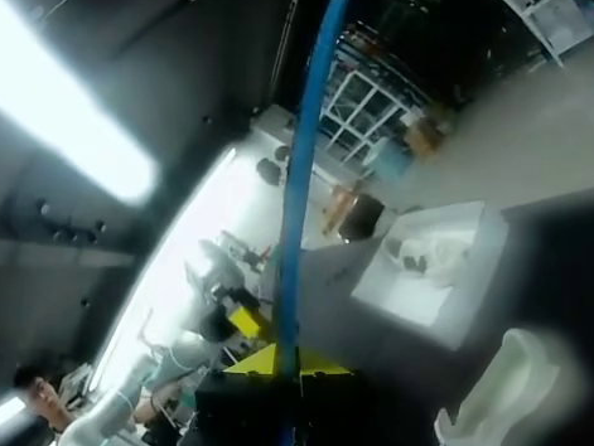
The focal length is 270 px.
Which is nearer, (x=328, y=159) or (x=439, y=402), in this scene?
(x=439, y=402)

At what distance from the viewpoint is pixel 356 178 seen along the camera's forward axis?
196.40 inches

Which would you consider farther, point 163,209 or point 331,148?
point 331,148

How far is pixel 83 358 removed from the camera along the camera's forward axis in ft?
11.468

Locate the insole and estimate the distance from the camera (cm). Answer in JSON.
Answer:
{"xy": [297, 194], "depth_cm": 9.1}

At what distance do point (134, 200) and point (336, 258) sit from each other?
3637 mm

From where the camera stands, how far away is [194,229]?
14.247 feet

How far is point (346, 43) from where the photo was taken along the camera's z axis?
2.720 metres

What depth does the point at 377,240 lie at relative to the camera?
108.2 cm

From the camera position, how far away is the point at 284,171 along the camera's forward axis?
4.789m

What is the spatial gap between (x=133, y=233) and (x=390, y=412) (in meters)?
4.843

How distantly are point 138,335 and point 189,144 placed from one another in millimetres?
3409

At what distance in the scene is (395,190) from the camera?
3436 mm

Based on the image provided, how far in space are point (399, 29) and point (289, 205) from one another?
3931mm

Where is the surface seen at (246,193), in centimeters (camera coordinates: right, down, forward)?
(-88.9, -53.1, 464.6)

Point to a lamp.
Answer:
[33,88]

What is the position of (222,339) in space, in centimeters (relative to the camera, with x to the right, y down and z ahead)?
(-12.6, 19.6, 40.8)

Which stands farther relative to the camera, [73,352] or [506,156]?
[73,352]

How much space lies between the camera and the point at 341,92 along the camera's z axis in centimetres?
349.3
